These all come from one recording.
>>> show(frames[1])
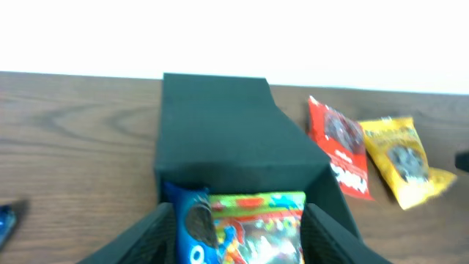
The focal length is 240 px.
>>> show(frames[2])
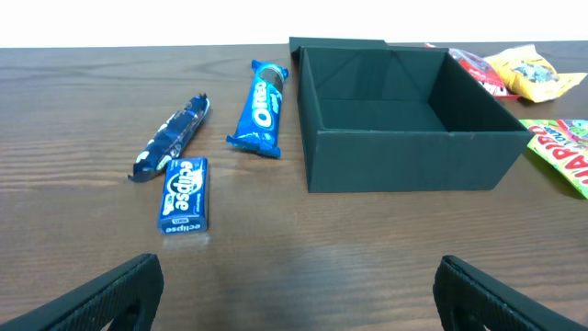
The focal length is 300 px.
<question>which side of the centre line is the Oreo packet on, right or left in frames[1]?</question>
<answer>Right</answer>
